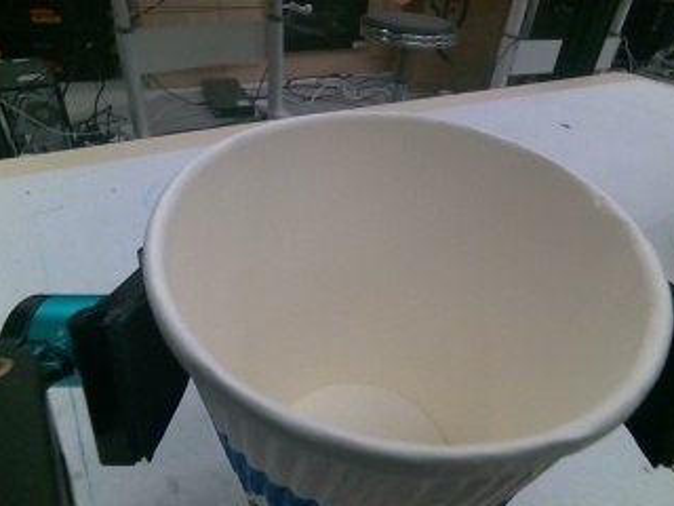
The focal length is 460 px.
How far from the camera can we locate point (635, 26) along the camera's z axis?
3331 mm

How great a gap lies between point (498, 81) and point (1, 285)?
2.337 m

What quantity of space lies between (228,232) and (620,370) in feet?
0.225

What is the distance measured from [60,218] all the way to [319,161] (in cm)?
19.4

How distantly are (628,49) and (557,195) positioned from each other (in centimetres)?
423.2

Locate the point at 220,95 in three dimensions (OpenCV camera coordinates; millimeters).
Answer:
(-554, -745, 2169)

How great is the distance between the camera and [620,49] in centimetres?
337.3

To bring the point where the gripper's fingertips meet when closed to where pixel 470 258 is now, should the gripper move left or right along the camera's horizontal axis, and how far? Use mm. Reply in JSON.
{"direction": "right", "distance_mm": 19}

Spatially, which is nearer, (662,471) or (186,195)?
(186,195)

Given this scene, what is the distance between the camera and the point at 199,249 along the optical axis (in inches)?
3.21

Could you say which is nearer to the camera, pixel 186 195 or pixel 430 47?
pixel 186 195

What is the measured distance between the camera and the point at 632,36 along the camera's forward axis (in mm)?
3375

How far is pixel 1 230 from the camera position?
0.223 metres

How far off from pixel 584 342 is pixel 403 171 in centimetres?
5.1

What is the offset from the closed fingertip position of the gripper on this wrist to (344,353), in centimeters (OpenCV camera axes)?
(-0.9, 2.7, 1.9)

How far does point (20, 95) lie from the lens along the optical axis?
128.3 cm

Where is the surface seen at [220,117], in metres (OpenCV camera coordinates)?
(-0.527, -0.613, 2.064)

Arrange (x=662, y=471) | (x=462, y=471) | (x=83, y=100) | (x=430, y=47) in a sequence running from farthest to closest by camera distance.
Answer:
(x=83, y=100)
(x=430, y=47)
(x=662, y=471)
(x=462, y=471)

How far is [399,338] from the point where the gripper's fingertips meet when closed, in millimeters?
25

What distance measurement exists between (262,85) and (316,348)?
2.359m

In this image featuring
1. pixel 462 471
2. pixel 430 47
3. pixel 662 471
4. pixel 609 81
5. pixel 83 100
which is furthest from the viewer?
pixel 83 100

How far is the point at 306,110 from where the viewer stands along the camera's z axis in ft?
7.229

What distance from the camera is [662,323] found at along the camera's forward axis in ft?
0.202

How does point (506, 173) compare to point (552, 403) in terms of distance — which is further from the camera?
point (506, 173)

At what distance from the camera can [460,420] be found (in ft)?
0.359

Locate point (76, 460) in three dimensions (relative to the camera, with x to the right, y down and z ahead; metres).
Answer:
(-0.076, 0.061, 0.134)

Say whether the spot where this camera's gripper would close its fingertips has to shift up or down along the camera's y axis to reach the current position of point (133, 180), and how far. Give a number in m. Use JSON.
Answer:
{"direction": "up", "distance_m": 0.045}
